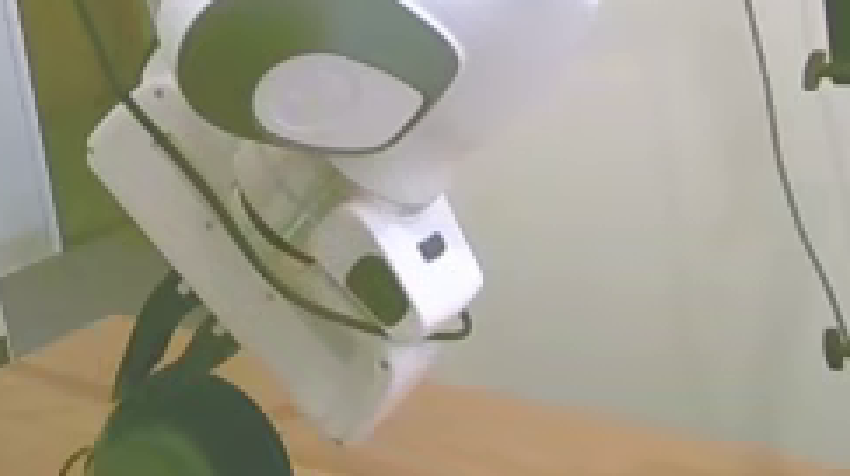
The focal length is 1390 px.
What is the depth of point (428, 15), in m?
0.519
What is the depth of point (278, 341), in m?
0.651
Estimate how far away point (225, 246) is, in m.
0.654
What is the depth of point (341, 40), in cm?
49.1
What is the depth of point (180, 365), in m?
0.696
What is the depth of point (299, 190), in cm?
59.3
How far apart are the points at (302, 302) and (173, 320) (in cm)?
8.3
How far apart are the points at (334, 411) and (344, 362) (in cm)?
2.6
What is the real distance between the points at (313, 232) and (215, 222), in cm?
7.2
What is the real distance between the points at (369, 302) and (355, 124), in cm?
10.8
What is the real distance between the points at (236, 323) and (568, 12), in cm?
22.7
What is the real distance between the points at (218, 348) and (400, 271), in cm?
12.8
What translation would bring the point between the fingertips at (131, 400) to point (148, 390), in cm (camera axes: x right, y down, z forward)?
1.2, -0.9, -2.4
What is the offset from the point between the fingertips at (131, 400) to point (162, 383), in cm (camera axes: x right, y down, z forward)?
2.0, -1.4, -3.0
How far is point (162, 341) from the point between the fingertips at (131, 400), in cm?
5.6
